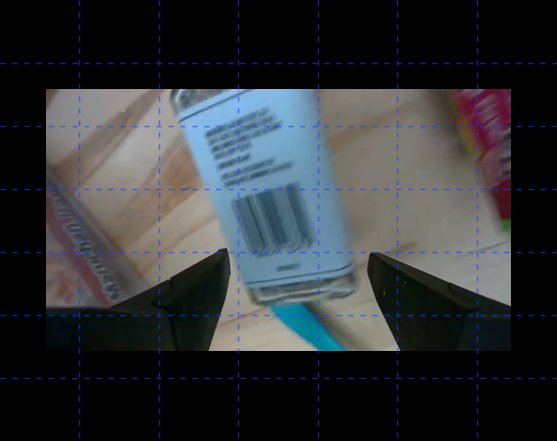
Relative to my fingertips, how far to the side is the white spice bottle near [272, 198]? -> left by 0.5 inches
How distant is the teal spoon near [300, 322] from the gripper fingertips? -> 1.8 inches
